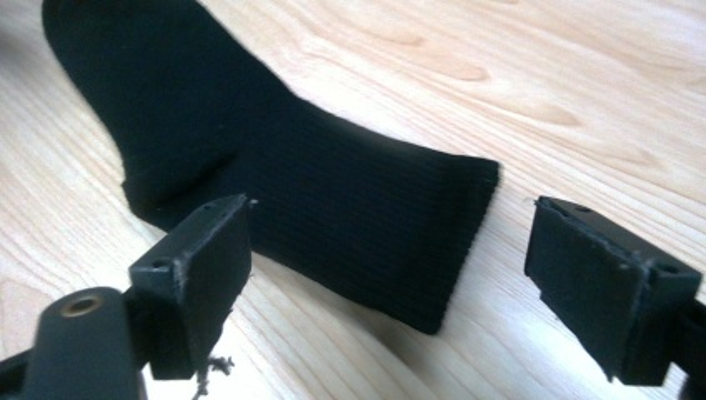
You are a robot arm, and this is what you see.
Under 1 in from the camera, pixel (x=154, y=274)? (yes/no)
no
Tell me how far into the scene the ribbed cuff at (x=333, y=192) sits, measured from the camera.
6.2 in
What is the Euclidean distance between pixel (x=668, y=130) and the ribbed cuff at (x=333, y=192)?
6.3 in
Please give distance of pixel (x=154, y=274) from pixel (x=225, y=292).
0.8 in
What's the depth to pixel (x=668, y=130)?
6.7 in
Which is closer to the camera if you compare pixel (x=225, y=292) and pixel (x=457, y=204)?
pixel (x=225, y=292)
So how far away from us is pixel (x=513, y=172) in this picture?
6.5 in
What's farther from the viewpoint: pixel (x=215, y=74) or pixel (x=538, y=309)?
pixel (x=215, y=74)
